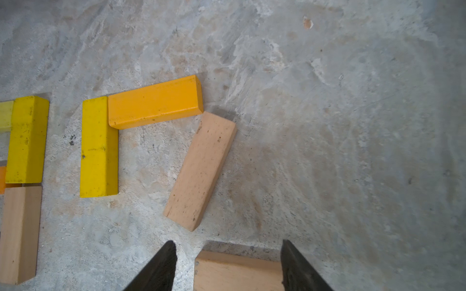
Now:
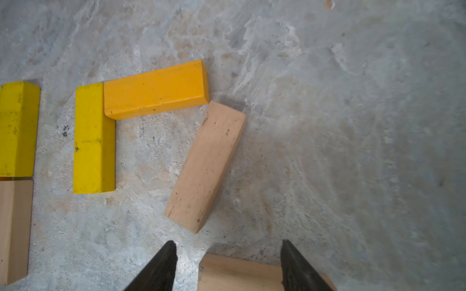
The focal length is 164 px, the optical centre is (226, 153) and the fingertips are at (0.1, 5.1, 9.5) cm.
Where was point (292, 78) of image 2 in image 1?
[277, 89]
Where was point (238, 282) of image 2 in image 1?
[230, 274]
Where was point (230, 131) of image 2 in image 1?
[221, 138]
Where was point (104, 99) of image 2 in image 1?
[108, 110]
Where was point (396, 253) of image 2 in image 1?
[372, 245]
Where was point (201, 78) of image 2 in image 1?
[195, 91]
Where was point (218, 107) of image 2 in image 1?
[210, 117]
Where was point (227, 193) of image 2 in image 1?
[220, 194]
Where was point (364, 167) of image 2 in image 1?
[342, 168]
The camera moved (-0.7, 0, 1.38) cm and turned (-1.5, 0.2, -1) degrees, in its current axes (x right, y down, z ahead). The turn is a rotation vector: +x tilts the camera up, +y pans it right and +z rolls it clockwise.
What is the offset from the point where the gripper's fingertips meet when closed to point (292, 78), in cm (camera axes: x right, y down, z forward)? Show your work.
Match in image 1: (277, 89)
Lens distortion: small
With the camera's turn undone = (277, 89) rotated by (1.5, -0.2, 1) degrees = (278, 85)
Shift in x = 278 - 292 = -14 px
Pixels from centre = 278 - 226 = 52 px
Depth = (focal length · move right - pixels from centre · move ahead) / shift = (164 · (-0.7) - 52 · 1.38) / (-14) = (-114.8 - 71.76) / (-14) = -186.56 / (-14) = 13.3 cm
Right of the camera ≈ 5.5 cm
Down from the camera ≈ -5.8 cm
From the fingertips = (right, down, depth) - fingertips = (5.5, -5.8, 13.3) - (0.1, 5.1, 9.5) = (5.4, -10.9, 3.8) cm
Is that point where the fingertips would close? no
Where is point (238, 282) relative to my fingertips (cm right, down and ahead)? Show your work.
Match in image 1: (230, 274)
Lens distortion: small
With the camera's turn undone = (230, 274) rotated by (1.5, -0.2, 1) degrees = (227, 268)
Shift in y = 268 - 282 = -14 px
Pixels from centre = 268 - 153 = 115 px
Depth = (focal length · move down - pixels from centre · move ahead) / shift = (164 · 0 - 115 · 1.38) / (-14) = (0 - 158.7) / (-14) = -158.7 / (-14) = 11.3 cm
Right of the camera ≈ 0.9 cm
Down from the camera ≈ 8.3 cm
From the fingertips = (right, down, depth) - fingertips = (0.9, 8.3, 11.3) - (0.1, 5.1, 9.5) = (0.8, 3.2, 1.8) cm
Is that point where the fingertips would close? no
